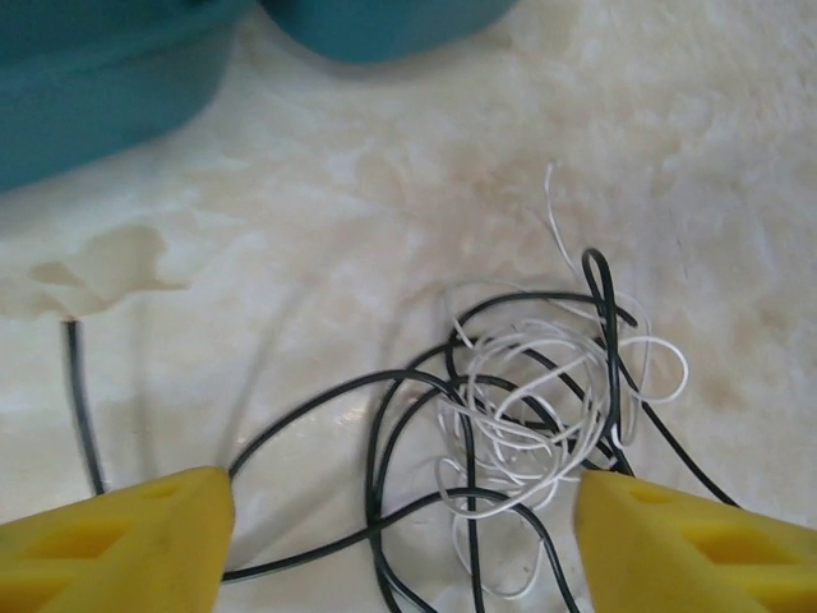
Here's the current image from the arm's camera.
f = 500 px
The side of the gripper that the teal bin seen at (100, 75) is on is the left.
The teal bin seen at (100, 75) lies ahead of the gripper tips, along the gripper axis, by 6 centimetres.
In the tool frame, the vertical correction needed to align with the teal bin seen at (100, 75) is 7 centimetres up.
